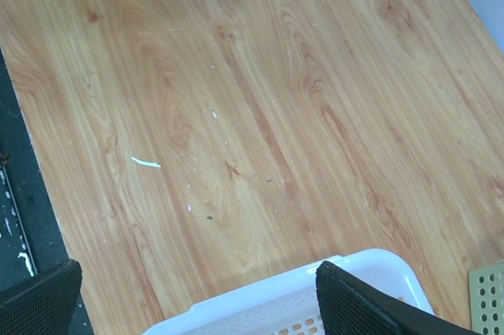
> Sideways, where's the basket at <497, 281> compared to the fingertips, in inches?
Maybe 12.7 in right.
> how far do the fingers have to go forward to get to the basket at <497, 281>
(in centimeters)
The basket at <497, 281>: 15.1 cm.
